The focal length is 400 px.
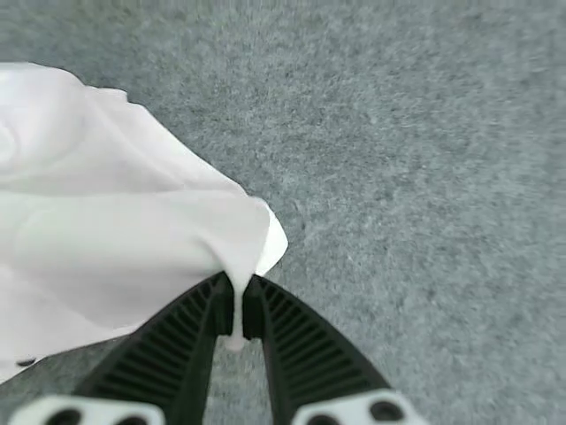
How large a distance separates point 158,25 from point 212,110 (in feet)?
0.24

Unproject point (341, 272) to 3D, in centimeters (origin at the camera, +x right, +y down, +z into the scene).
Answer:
(3.7, 3.7, 23.6)

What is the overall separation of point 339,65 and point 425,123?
0.214ft

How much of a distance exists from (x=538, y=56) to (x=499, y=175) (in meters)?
0.08

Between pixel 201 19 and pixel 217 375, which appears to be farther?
pixel 201 19

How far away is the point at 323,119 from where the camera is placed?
251 millimetres

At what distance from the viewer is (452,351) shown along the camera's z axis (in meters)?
0.22

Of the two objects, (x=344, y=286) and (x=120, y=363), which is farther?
(x=344, y=286)

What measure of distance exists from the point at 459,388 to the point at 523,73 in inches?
7.32

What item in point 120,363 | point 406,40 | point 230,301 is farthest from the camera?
point 406,40

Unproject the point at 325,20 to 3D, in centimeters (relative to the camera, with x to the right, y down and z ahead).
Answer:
(3.0, -12.1, 26.0)

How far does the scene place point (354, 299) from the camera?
23.3cm

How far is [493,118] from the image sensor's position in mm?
239

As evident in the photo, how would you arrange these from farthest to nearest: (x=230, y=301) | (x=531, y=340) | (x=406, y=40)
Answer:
(x=406, y=40) → (x=531, y=340) → (x=230, y=301)

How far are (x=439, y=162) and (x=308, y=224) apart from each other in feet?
0.28

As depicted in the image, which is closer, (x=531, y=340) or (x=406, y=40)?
(x=531, y=340)

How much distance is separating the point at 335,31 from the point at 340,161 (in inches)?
3.37

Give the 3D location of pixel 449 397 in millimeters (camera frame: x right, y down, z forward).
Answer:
(93, 102, 220)

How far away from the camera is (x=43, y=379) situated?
0.25 metres

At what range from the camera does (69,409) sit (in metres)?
0.07

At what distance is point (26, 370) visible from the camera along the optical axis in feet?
0.81

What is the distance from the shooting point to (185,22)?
27.4 cm

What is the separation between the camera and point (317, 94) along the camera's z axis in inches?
9.99
